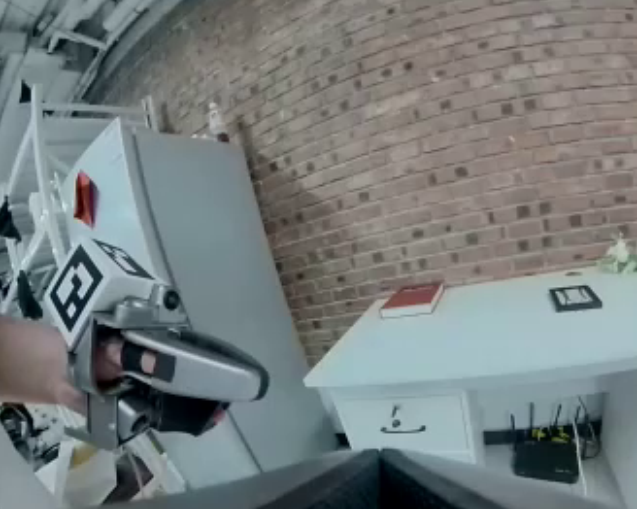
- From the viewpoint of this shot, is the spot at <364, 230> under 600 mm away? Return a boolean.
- False
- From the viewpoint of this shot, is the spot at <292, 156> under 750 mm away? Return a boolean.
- False
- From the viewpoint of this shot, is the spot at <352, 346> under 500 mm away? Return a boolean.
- False
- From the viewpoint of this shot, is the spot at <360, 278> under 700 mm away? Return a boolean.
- False
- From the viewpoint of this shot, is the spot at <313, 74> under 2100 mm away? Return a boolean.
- True
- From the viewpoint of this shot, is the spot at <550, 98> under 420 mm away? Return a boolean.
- False
